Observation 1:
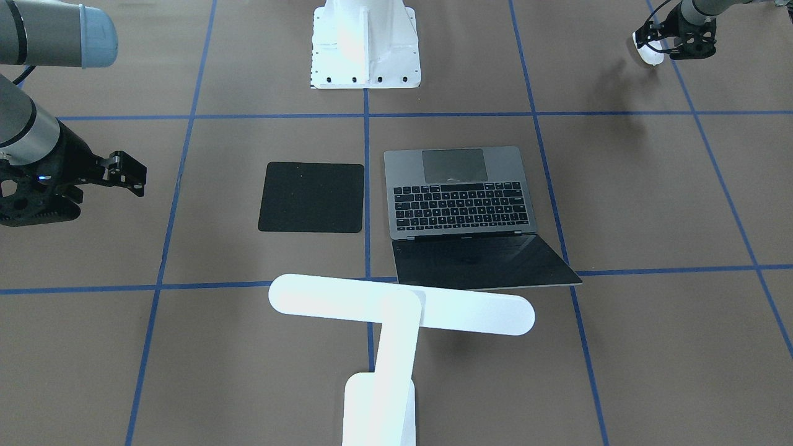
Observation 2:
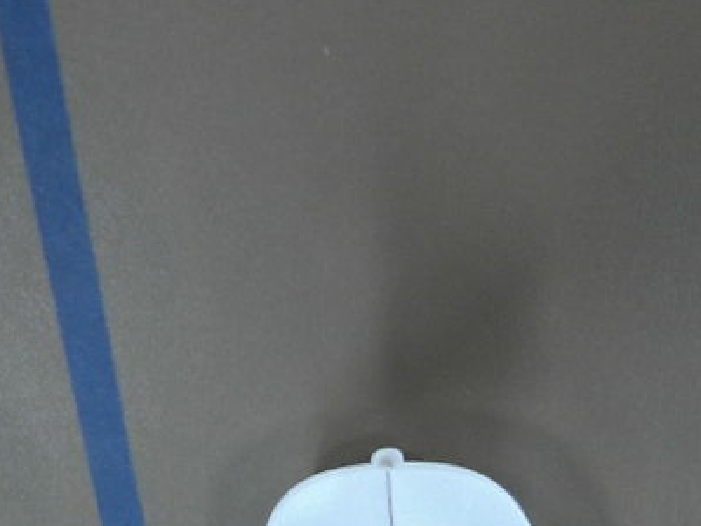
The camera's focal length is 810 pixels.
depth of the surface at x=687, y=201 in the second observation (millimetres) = 141
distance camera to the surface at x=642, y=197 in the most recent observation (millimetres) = 142
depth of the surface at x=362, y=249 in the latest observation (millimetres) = 151
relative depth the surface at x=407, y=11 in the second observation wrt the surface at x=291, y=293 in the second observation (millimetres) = -22
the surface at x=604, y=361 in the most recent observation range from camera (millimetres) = 155
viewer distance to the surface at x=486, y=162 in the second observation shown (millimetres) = 143
